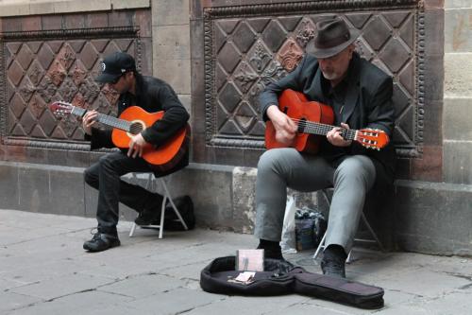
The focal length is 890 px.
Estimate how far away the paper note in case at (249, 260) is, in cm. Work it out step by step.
Edges: (235, 261), (264, 261)
Physical size ≈ 18.4 cm
Size in pixels = 264 - 235 = 29 px
Depth = focal length · physical size / size in pixels = 890 · 18.4 / 29 = 564.7 cm
